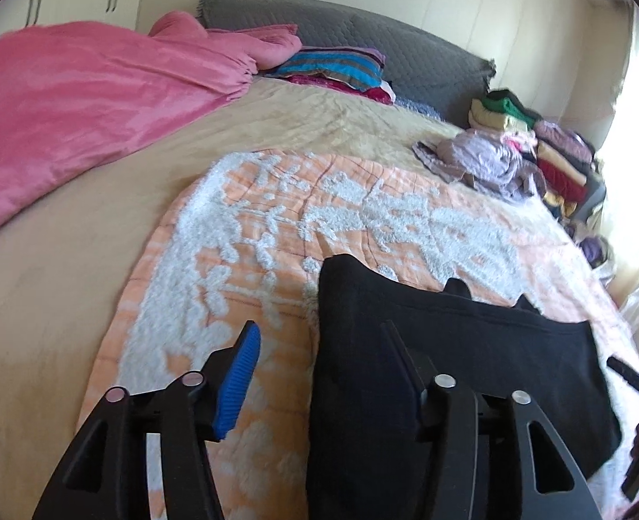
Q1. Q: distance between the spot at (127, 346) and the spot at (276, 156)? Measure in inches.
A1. 11.3

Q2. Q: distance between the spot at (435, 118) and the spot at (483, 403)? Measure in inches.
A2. 69.1

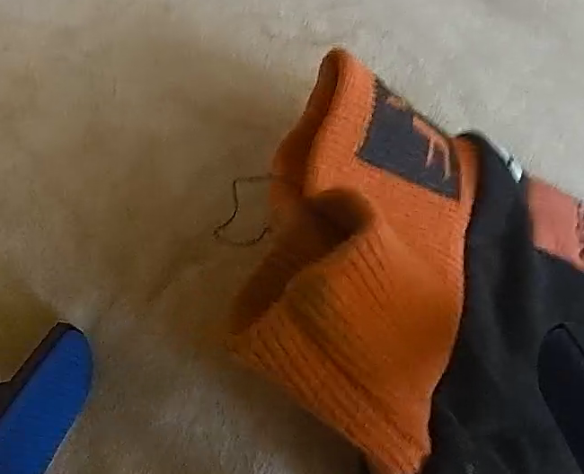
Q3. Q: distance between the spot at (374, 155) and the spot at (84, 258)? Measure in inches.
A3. 2.6

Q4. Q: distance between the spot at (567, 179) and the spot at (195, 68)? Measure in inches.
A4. 5.3

